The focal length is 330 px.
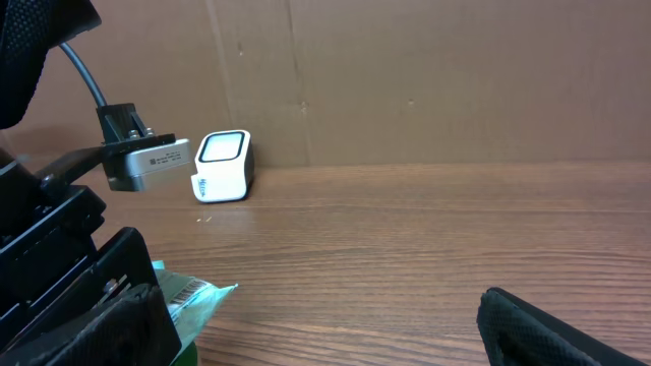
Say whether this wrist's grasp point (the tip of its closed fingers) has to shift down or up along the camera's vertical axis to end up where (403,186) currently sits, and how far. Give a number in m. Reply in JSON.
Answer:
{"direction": "up", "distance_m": 0.027}

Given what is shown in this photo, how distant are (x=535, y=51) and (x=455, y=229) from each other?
1.013 ft

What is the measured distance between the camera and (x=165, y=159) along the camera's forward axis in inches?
7.55

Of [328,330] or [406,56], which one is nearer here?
[328,330]

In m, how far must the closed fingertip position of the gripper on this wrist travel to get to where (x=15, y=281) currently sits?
0.132

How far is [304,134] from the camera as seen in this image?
63.2 centimetres

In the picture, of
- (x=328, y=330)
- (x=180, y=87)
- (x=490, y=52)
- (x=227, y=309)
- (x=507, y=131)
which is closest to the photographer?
(x=328, y=330)

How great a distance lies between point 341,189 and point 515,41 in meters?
0.348

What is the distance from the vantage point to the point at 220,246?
0.441m

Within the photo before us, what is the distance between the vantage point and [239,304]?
1.124 ft

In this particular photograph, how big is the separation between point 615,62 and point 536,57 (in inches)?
4.20

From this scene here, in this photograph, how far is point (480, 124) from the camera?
21.92 inches

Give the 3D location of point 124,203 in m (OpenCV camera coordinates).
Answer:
(-0.357, 0.040, 0.591)

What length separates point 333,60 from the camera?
56.0 centimetres

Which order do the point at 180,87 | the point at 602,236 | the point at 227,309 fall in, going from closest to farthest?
the point at 227,309, the point at 602,236, the point at 180,87

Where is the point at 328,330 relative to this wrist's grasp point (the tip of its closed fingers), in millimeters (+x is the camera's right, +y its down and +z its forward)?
(5, 102, 208)

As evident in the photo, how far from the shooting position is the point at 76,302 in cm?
15.0

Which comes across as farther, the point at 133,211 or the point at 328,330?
the point at 133,211

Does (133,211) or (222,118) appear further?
(222,118)

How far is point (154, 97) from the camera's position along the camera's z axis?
2.175 ft

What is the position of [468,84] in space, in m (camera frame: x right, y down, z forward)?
(0.237, -0.158, 0.533)

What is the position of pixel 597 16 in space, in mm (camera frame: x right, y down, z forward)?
(387, -232, 460)

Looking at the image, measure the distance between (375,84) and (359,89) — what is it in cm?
2.9

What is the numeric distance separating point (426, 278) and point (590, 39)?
1.420 ft

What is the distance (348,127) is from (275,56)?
0.180 meters

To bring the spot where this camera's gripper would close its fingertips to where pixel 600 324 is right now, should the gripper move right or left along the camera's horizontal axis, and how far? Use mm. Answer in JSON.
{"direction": "right", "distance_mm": 237}

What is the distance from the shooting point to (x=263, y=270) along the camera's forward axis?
1.269ft
